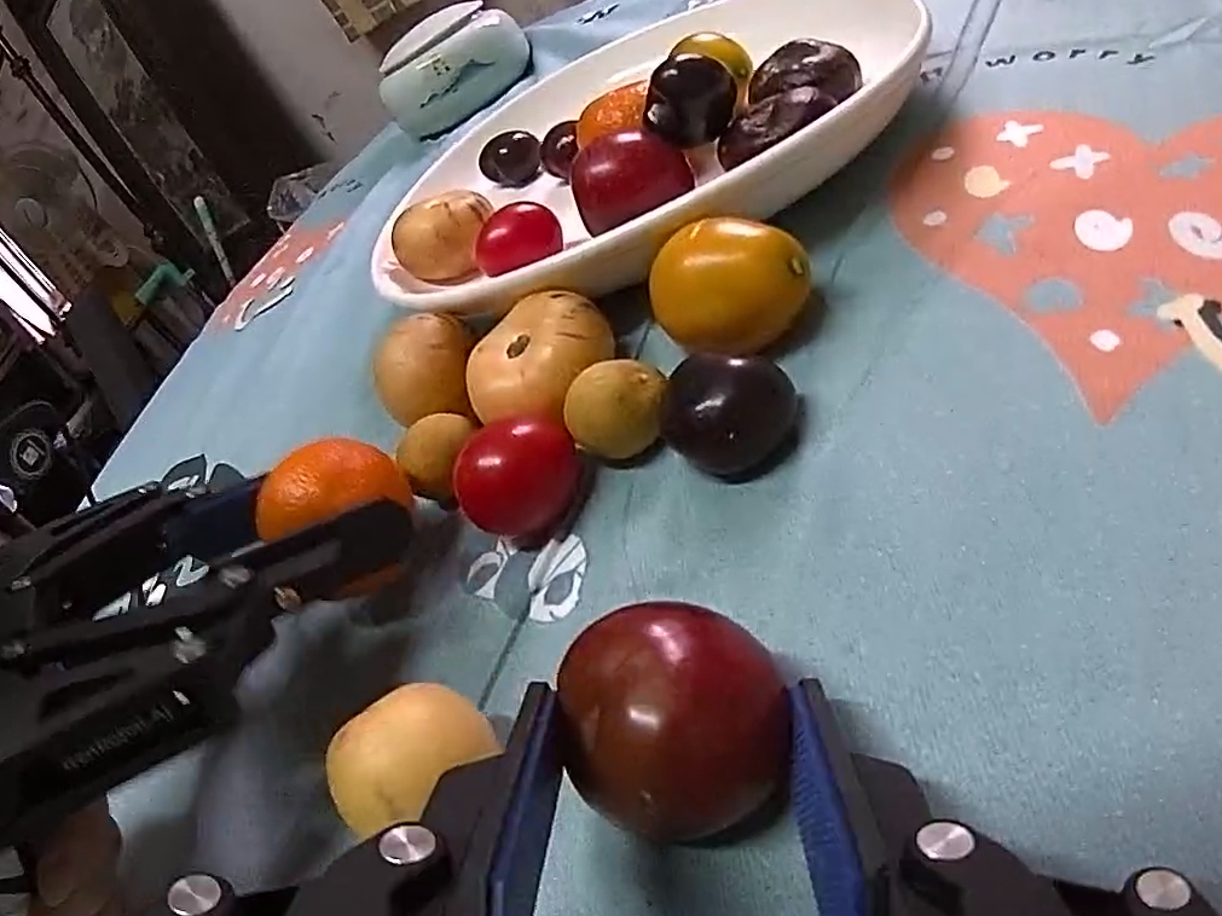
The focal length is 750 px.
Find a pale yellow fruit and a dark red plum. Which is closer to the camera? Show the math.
Pale yellow fruit: pixel (406, 754), depth ≈ 12.7 cm
Dark red plum: pixel (675, 738), depth ≈ 10.6 cm
Depths: 10.6 < 12.7
Answer: dark red plum
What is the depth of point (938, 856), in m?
0.07
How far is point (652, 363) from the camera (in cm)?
21.0
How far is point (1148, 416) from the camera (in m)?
0.13
